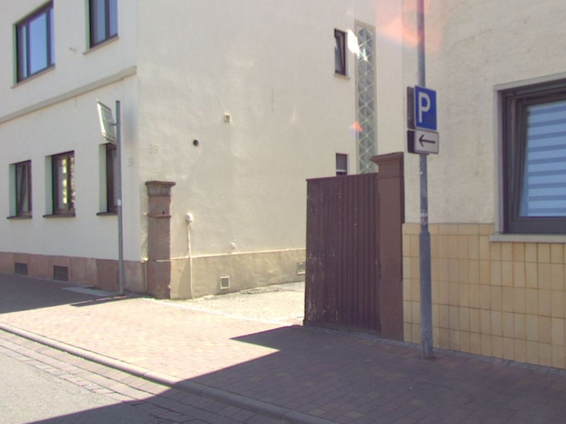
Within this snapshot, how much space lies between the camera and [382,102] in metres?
16.7

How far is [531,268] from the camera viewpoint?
219 inches

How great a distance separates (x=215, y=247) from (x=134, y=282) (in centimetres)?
330

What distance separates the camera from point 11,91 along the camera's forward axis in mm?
15828

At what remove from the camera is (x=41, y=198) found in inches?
580

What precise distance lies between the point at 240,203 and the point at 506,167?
308 inches

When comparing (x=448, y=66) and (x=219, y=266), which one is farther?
(x=219, y=266)

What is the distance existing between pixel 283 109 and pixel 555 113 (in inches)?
342

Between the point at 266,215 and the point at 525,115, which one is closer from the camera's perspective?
the point at 525,115

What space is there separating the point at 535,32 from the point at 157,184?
24.4 feet

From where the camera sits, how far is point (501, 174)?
229 inches

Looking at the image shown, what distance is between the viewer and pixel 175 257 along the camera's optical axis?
1169cm

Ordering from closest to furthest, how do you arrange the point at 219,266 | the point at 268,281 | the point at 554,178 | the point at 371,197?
the point at 554,178 < the point at 371,197 < the point at 268,281 < the point at 219,266

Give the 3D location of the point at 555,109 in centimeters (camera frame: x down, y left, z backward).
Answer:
(-101, -274, -575)

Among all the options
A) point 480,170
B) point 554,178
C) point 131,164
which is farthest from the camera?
point 131,164

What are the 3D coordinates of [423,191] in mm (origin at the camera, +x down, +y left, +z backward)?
(-223, -1592, -6494)

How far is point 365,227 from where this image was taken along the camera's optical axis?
23.9 ft

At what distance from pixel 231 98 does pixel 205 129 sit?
3.35ft

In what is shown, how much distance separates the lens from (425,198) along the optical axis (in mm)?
5852

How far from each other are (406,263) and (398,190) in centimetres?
85

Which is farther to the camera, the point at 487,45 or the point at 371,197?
the point at 371,197

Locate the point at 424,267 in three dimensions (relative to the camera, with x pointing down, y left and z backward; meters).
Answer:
(0.61, -1.60, -6.47)

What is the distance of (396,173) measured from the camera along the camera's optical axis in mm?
6886
